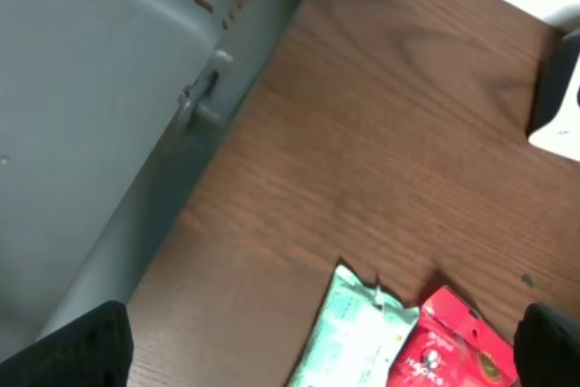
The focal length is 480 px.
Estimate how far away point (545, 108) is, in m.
0.479
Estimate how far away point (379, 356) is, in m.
0.392
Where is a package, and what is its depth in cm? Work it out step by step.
Pixel: (364, 327)
Edges: (308, 341), (386, 379)
Size in the image = √((386 - 308)² + (379 - 341)²) = 87 px
True size ≈ 7.1 cm
Distance from the camera = focal length · true size / size in the image = 480 · 7.1 / 87 = 39.2 cm
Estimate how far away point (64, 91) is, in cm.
37.9
